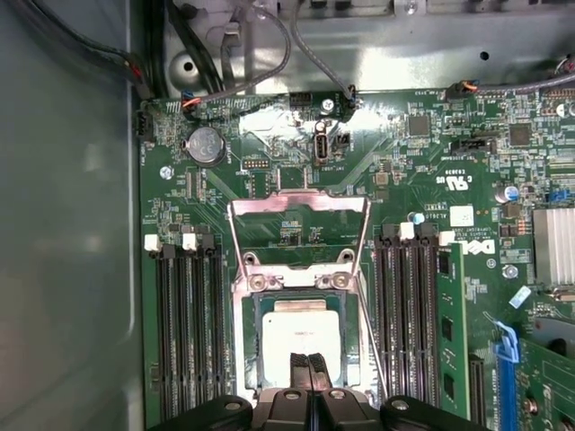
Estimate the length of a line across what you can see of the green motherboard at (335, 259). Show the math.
Real span ~ 22.9 cm
Opposite edges: (142, 259), (554, 259)
Apparent span = 554 - 142 = 412 px
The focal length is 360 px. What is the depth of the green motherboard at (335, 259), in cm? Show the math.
Depth = focal length * real span / apparent span = 360 * 22.9 / 412 = 20.0 cm
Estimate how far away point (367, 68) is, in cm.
22.0
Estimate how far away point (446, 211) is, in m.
0.203
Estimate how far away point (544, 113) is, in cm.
20.3
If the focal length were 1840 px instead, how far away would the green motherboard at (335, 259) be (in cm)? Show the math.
Depth = focal length * real span / apparent span = 1840 * 22.9 / 412 = 102.3 cm
